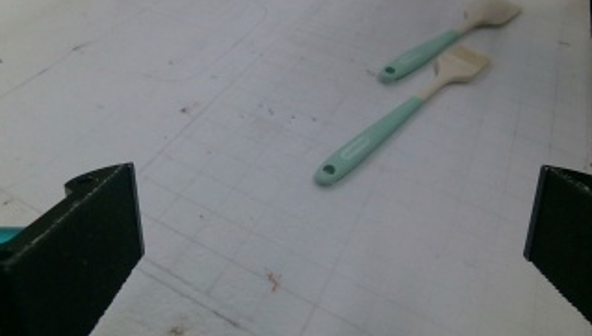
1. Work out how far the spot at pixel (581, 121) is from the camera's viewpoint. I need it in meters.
approx. 0.294 m
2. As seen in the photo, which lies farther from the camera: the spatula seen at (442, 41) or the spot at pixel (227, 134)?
the spatula seen at (442, 41)
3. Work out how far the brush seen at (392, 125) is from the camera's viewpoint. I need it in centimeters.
approx. 27.1 cm
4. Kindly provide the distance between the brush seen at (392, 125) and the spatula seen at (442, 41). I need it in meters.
approx. 0.129 m
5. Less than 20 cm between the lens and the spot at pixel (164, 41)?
no
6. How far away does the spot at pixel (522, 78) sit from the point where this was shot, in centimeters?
approx. 32.6 cm
